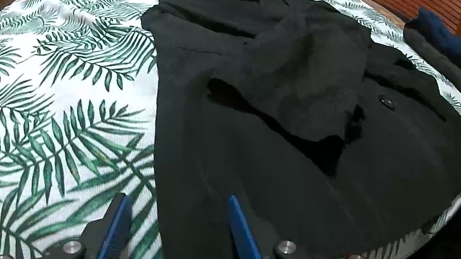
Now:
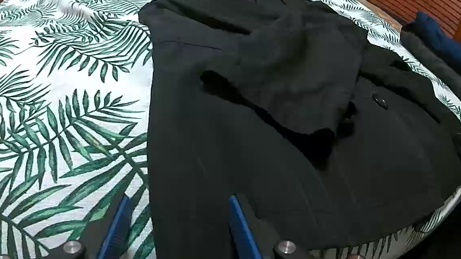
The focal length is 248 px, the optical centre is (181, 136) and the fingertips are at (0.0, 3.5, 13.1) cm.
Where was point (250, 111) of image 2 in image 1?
[258, 120]
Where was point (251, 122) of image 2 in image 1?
[259, 131]
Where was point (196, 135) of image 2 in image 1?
[205, 146]
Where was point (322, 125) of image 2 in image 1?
[331, 131]
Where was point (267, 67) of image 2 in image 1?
[273, 72]
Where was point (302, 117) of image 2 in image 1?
[309, 123]
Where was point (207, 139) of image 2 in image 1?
[217, 151]
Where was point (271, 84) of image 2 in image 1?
[278, 91]
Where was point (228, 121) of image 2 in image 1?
[235, 131]
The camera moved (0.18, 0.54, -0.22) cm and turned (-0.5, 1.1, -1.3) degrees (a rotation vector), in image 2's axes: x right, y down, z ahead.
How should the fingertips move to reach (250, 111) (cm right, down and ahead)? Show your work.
Same point in image 1: (258, 120)
Lens distortion: small
With the camera's turn undone = (258, 120) rotated by (0.5, -1.1, 1.3) degrees = (253, 120)
Disparity in y = 120 - 111 = 9 px, too small to triangulate
Depth ≈ 16.5 cm
Right of the camera = (x - centre x) · depth / focal length = (250 - 181) · 16.5 / 248 = 4.6 cm
Down from the camera = (y - centre y) · depth / focal length = (111 - 136) · 16.5 / 248 = -1.7 cm
From the fingertips = (right, down, depth) - fingertips = (4.6, -1.7, 16.5) - (0.0, 3.5, 13.1) = (4.6, -5.2, 3.4) cm
Is that point where the fingertips would close? no
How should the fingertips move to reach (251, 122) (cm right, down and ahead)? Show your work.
Same point in image 1: (259, 131)
Lens distortion: small
With the camera's turn undone = (259, 131) rotated by (0.5, -1.1, 1.3) degrees = (254, 131)
Disparity in y = 131 - 122 = 9 px, too small to triangulate
Depth ≈ 15.9 cm
Right of the camera ≈ 4.6 cm
Down from the camera ≈ -1.0 cm
From the fingertips = (right, down, depth) - fingertips = (4.6, -1.0, 15.9) - (0.0, 3.5, 13.1) = (4.6, -4.5, 2.8) cm
Is that point where the fingertips would close? no
